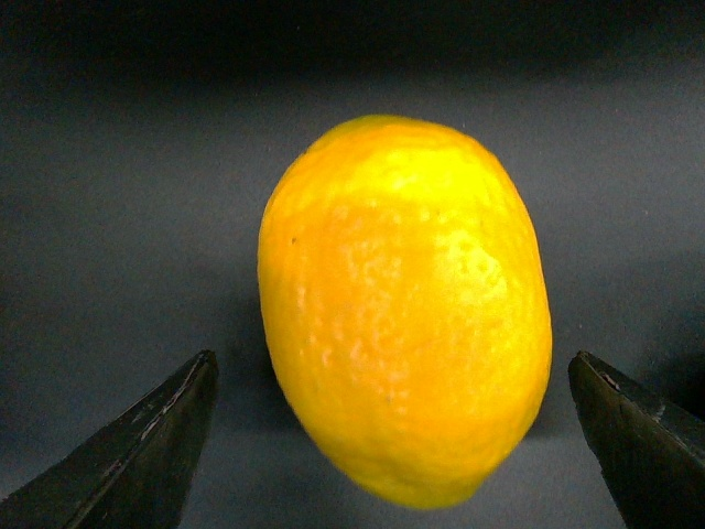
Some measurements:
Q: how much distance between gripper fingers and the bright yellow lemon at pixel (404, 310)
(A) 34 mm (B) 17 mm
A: (A) 34 mm
